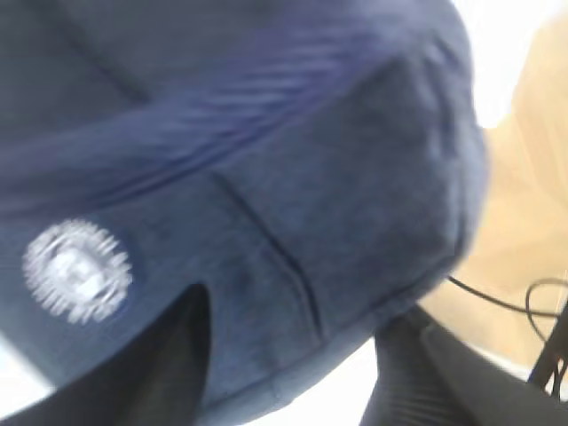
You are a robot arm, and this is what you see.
How far away does the spot at [175, 408] sit from the point where this was shot? Use meters. Leave out the unit.
Answer:
0.088
How far away does the spot at [408, 373] sit from the point where this was shot? Use meters. Leave out the unit.
Answer:
0.091
How far away does the spot at [301, 413] sit from the point where this was shot? Use meters. Leave out the unit.
Answer:
0.280
